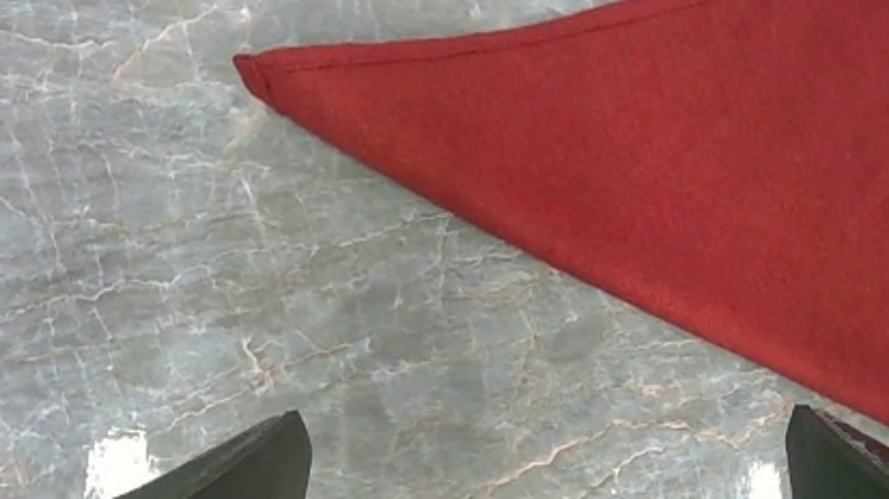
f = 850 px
end effector lateral offset to the red cloth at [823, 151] = right by 14.6 cm
the red cloth ahead of fingertips along the gripper's axis = 27.8 cm
